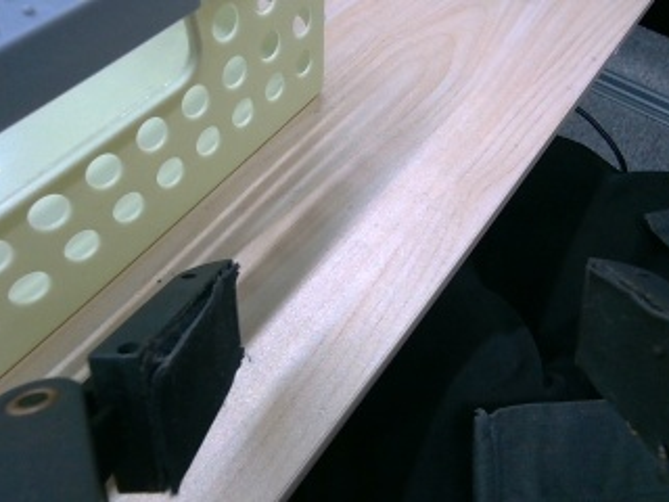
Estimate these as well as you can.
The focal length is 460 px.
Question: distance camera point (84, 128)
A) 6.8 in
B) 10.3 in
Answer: A) 6.8 in

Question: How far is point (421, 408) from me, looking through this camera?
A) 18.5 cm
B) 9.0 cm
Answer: A) 18.5 cm

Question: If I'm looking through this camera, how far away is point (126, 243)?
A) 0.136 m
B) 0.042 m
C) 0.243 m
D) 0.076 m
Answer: A) 0.136 m

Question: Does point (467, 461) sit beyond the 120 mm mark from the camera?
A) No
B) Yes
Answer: B) Yes

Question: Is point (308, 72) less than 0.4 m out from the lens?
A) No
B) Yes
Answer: B) Yes

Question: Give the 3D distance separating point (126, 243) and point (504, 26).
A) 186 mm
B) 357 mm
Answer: A) 186 mm

